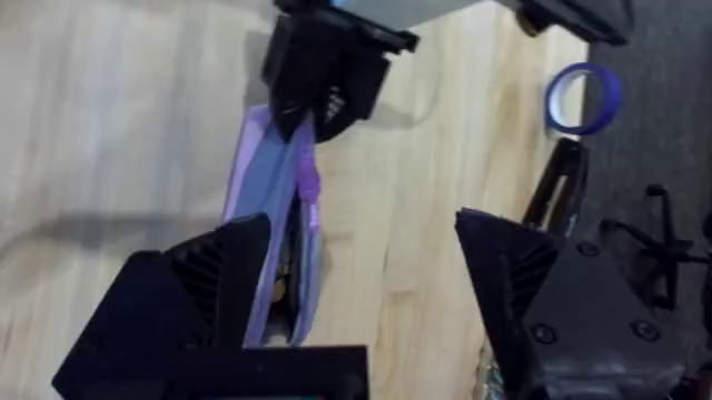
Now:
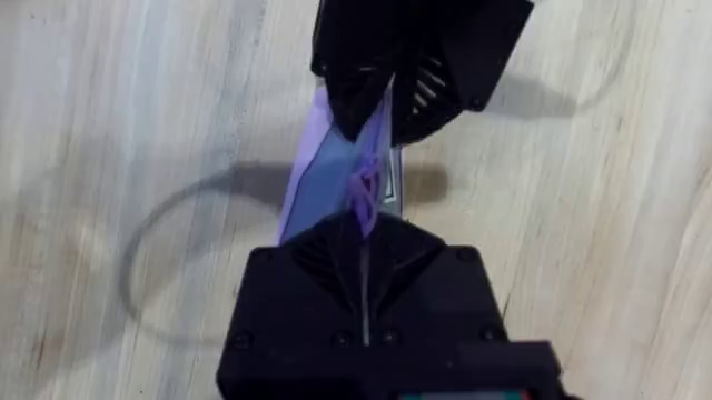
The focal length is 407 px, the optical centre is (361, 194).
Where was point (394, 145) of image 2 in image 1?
[316, 142]
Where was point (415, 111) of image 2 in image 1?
[327, 121]
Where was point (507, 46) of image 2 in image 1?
[380, 85]
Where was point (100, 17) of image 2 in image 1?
[63, 53]
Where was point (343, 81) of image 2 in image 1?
[288, 104]
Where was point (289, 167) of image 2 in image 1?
[228, 169]
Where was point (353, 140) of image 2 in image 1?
[286, 142]
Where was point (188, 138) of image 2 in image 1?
[144, 149]
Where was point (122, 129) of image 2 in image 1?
[86, 143]
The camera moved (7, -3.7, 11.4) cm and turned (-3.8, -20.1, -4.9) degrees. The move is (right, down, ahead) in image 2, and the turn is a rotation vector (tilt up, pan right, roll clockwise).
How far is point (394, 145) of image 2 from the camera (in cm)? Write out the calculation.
In image 1: (316, 142)
Lens distortion: small
Corrected for the turn = (316, 142) rotated by (3.8, 20.1, 4.9) degrees = (467, 115)
Shift in x = 467 - 394 = 73 px
Pixels from centre = 467 - 361 = 106 px
Depth = (focal length · move right - pixels from centre · move ahead) / shift = (407 · 7 - 106 · 11.4) / 73 = (2849 - 1208.4) / 73 = 1640.6 / 73 = 22.5 cm
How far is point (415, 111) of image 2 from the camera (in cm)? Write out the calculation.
In image 1: (327, 121)
Lens distortion: small
Corrected for the turn = (327, 121) rotated by (3.8, 20.1, 4.9) degrees = (481, 93)
Shift in x = 481 - 415 = 66 px
Pixels from centre = 481 - 361 = 120 px
Depth = (focal length · move right - pixels from centre · move ahead) / shift = (407 · 7 - 120 · 11.4) / 66 = (2849 - 1368) / 66 = 1481 / 66 = 22.4 cm
